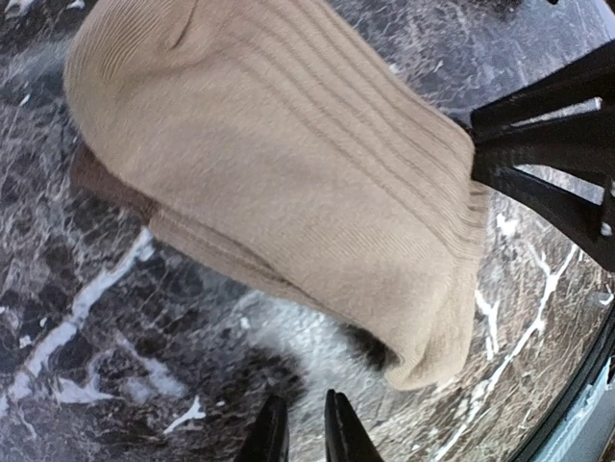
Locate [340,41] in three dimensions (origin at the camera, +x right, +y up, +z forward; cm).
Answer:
(1.5, 6.8, 10.5)

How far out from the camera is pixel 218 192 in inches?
3.38

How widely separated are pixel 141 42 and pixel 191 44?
15mm

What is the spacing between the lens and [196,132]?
8.4 centimetres

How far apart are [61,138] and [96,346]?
61 millimetres

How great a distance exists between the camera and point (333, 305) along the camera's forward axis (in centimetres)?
9.7

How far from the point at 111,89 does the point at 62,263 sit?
0.165 feet

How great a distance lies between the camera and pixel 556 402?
188 millimetres

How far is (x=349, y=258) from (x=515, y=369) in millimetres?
145

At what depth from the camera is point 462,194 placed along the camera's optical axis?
0.392 ft

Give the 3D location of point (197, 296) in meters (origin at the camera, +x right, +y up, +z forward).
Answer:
(-0.029, -0.019, 0.091)

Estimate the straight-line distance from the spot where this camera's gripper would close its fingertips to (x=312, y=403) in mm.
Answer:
18

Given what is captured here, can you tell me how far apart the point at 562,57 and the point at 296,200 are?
263 mm

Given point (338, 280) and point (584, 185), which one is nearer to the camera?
point (338, 280)

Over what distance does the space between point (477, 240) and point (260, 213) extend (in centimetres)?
9.2

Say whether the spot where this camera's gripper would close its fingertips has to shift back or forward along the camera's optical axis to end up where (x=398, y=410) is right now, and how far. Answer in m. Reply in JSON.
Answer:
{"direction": "forward", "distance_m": 0.030}

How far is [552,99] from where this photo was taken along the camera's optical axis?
9.1 cm

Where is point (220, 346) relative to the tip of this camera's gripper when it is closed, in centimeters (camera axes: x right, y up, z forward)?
(-2.6, 1.8, 0.3)

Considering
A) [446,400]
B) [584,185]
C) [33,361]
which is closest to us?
[33,361]

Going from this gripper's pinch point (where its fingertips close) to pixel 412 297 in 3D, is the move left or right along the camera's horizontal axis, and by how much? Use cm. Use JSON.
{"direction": "right", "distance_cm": 3.5}

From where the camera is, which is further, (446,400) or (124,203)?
(446,400)

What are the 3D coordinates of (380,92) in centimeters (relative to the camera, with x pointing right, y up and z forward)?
(2.9, 5.0, 11.0)

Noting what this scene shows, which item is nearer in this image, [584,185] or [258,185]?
[258,185]

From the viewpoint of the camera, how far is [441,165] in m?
0.115

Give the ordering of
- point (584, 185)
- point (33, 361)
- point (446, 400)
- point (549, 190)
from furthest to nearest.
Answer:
point (584, 185), point (446, 400), point (549, 190), point (33, 361)

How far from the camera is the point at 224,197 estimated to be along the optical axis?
86 millimetres

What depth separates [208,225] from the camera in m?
0.085
